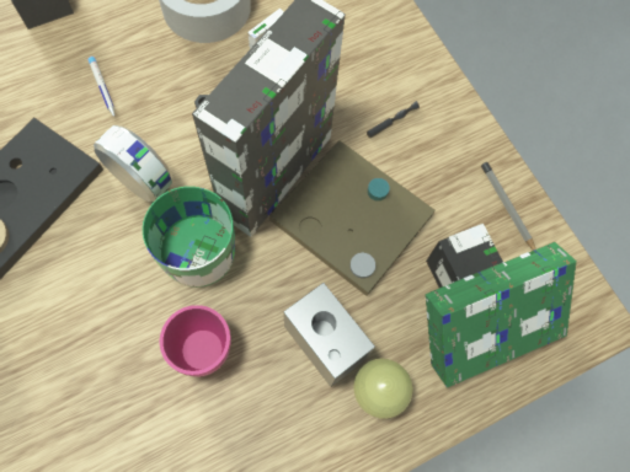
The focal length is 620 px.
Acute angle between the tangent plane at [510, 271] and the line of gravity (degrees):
58
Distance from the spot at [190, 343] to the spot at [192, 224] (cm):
13
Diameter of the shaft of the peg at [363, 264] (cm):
3
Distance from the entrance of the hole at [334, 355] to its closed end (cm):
1
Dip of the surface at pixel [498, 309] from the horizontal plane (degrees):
58
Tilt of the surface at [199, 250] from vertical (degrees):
90
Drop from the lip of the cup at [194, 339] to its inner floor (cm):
5
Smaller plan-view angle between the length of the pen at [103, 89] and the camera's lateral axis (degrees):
66
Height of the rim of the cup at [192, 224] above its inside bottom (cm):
7
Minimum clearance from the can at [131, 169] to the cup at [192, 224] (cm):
2
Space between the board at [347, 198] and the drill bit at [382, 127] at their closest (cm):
3
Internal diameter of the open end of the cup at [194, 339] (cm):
6
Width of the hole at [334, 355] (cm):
1
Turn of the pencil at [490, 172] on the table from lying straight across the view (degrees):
66
